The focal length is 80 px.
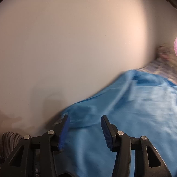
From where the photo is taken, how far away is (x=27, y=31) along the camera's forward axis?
15.5 centimetres

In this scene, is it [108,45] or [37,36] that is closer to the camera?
[37,36]

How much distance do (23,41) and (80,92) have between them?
321 millimetres

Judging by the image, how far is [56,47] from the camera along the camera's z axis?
239 mm

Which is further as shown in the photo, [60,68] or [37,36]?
[60,68]

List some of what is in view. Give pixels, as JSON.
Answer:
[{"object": "blue cloth", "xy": [131, 115]}]

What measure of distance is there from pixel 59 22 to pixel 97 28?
14.6 cm

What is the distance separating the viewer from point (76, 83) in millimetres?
363

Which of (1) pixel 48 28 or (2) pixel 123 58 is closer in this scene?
(1) pixel 48 28

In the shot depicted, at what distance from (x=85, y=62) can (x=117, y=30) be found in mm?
235

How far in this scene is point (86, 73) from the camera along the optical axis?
364 mm

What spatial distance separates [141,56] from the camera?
1.884 feet

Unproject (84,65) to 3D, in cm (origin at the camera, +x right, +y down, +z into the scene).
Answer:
(-1.7, -9.3, 33.8)

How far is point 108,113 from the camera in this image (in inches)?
10.97

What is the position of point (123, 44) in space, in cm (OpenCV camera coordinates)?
(19.7, -24.2, 39.5)

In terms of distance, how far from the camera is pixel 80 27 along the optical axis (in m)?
0.238

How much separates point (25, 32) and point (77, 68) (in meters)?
0.238

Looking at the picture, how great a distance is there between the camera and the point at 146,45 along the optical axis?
1.775 ft
